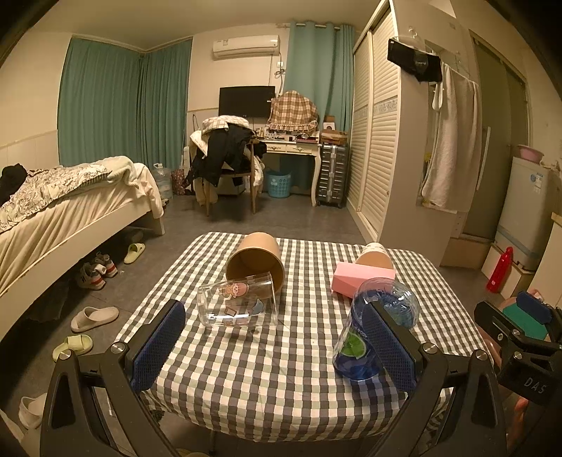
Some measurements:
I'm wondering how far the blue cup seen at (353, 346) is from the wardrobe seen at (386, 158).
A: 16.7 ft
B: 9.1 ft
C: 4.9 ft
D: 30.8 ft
C
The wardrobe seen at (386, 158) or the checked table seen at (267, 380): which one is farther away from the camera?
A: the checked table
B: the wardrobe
B
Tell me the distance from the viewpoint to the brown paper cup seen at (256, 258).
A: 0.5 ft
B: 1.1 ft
B
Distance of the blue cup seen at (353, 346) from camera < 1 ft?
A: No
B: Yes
B
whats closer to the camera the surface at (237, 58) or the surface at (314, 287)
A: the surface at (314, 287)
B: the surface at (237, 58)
A
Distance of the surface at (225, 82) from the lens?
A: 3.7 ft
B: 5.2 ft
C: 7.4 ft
C
